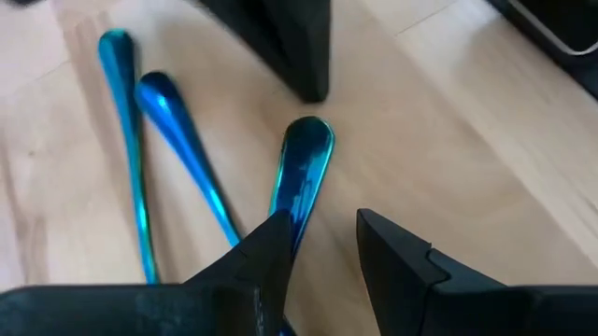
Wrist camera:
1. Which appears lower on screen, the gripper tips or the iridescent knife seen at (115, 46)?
the gripper tips
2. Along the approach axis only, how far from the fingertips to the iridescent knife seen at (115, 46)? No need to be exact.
approx. 7 centimeters
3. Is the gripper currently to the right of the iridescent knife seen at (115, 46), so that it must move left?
yep
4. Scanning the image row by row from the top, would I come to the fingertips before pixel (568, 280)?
yep
